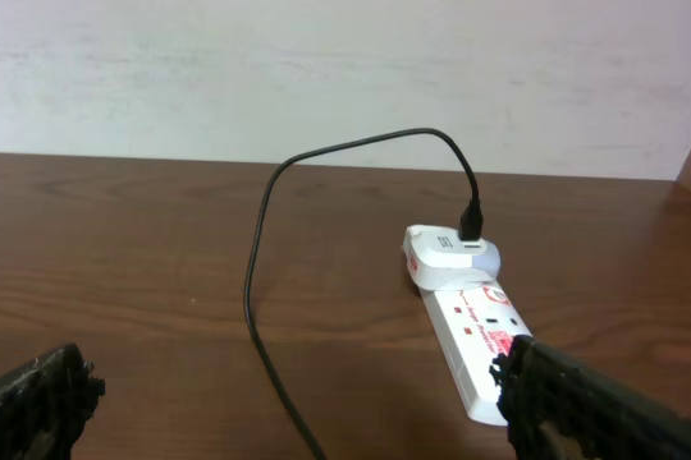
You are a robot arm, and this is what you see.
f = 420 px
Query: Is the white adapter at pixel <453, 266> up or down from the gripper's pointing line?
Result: down
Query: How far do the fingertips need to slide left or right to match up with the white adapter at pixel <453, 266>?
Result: right 13.0 centimetres
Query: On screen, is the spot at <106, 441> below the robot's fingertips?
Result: yes
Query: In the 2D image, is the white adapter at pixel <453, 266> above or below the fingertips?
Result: above
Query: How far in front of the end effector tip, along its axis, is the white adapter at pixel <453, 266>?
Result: 21.3 centimetres
